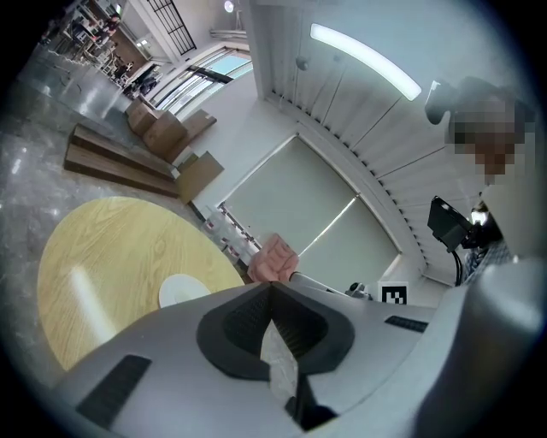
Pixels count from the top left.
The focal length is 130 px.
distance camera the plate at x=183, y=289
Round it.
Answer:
26 cm
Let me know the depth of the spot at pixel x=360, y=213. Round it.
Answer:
224 cm
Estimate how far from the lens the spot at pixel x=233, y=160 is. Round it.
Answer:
222 cm
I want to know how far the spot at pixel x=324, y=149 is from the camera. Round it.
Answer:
218 cm
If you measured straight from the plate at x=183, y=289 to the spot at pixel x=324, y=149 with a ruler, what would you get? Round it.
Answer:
274 cm
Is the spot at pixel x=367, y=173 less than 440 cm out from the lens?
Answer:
yes
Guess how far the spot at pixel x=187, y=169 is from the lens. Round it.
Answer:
219 cm
